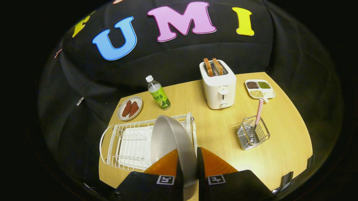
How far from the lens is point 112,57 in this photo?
539 mm

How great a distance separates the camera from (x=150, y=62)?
622 mm

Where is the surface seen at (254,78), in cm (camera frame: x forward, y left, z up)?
(52.2, -46.5, 16.8)

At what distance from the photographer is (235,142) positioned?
0.314 metres

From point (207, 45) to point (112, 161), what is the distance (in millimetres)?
941

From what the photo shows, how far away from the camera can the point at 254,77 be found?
0.532 metres

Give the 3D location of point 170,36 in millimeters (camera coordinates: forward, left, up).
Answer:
(499, 65, 429)

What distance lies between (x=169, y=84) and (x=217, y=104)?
1.473ft

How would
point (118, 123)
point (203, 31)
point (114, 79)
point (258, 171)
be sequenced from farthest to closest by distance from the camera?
point (114, 79), point (118, 123), point (203, 31), point (258, 171)

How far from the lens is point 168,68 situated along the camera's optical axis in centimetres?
66.7

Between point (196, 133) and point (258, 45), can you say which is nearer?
point (196, 133)

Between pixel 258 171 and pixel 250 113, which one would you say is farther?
pixel 250 113

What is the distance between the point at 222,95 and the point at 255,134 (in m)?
0.224

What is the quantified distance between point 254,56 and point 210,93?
630 millimetres

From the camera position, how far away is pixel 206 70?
0.427 meters

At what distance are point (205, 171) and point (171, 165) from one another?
1.41 inches

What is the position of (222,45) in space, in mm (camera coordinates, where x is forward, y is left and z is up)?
(547, -264, 419)

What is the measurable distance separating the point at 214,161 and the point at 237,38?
0.769m

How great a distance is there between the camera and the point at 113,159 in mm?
387

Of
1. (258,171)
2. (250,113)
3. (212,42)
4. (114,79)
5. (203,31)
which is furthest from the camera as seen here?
(114,79)

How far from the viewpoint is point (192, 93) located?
583mm

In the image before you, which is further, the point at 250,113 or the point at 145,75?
the point at 145,75

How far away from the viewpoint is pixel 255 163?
217mm
